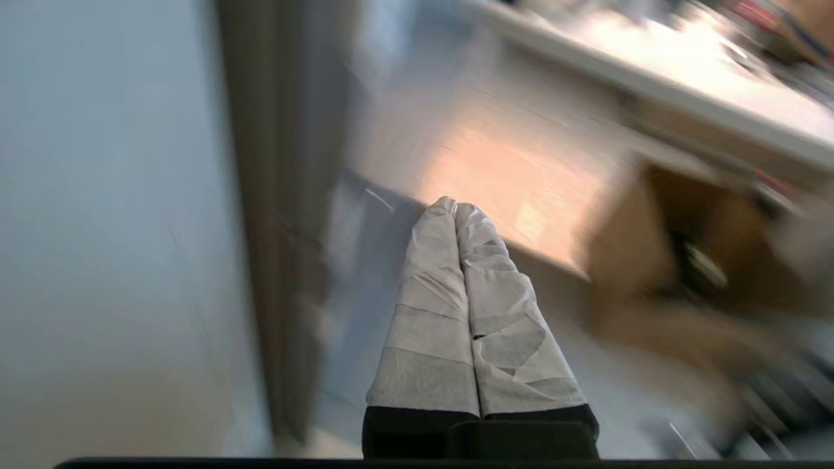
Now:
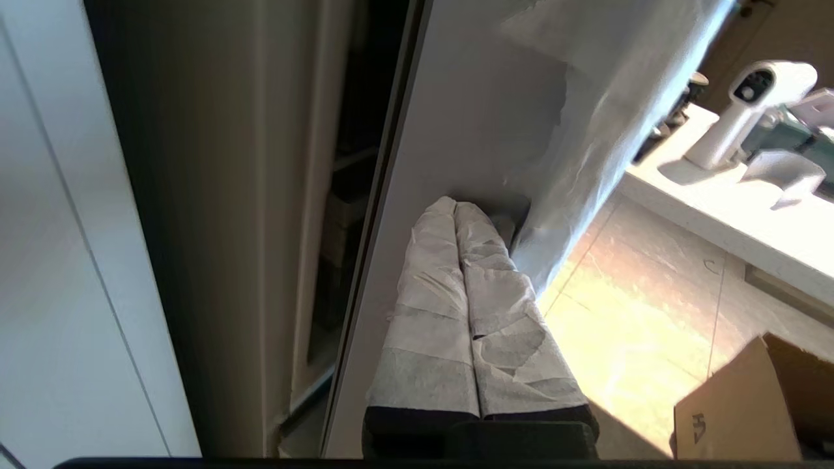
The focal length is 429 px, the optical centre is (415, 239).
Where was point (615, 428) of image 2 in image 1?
[533, 265]
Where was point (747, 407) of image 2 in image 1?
[628, 225]
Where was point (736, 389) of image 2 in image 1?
[621, 215]
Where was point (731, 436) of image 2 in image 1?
[618, 250]
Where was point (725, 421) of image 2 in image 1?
[614, 241]
